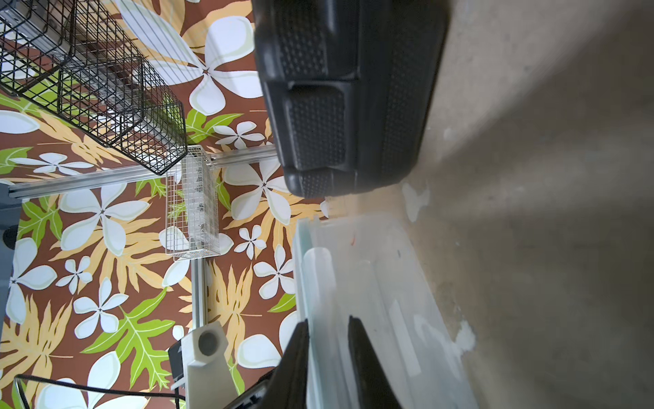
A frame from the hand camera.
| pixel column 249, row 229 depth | 73.2 centimetres |
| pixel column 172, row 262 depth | 69.5 centimetres |
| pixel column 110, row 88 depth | 41.0 centimetres |
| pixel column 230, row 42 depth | 42.2 centimetres |
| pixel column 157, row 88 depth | 45.9 centimetres |
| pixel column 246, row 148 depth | 76.3 centimetres |
